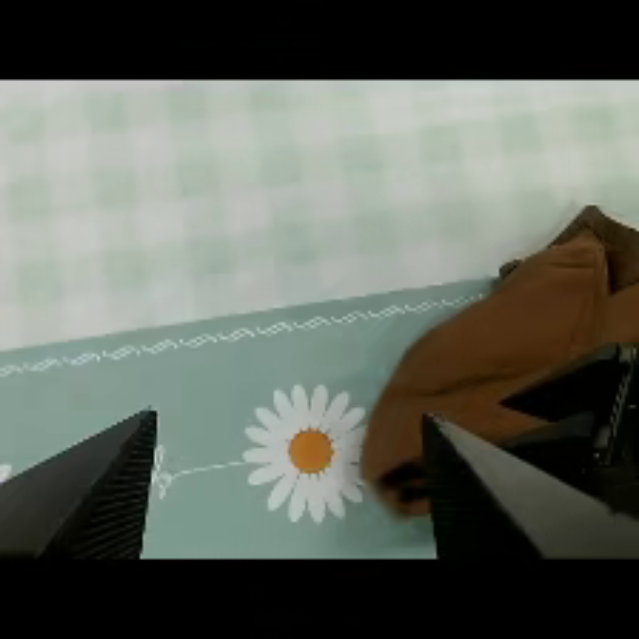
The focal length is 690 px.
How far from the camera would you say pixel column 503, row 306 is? It's about 59.7 centimeters away.
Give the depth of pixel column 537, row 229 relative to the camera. 64.6 centimeters, roughly.
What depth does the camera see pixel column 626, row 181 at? I'd estimate 65.8 centimeters.
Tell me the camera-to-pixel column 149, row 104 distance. Somewhere near 65.2 centimeters.
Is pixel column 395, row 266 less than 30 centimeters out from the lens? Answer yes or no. No
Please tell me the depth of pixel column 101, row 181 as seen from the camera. It's about 63.6 centimeters away.
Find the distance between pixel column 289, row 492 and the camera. Depth: 59.2 centimeters.
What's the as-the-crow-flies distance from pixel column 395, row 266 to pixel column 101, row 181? My estimate is 28.4 centimeters.
